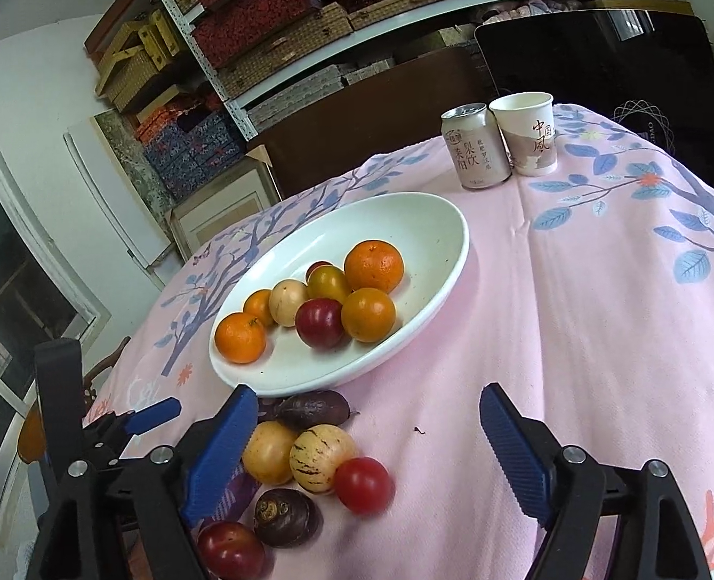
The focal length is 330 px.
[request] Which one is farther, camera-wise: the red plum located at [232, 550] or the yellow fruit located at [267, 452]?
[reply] The yellow fruit
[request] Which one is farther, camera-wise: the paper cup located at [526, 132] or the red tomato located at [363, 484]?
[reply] The paper cup
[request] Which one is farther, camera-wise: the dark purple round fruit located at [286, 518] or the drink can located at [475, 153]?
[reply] The drink can
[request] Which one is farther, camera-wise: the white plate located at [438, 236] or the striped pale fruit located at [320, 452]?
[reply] The white plate
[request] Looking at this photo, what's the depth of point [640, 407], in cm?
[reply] About 10.8 cm
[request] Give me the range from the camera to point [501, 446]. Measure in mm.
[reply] About 87 mm
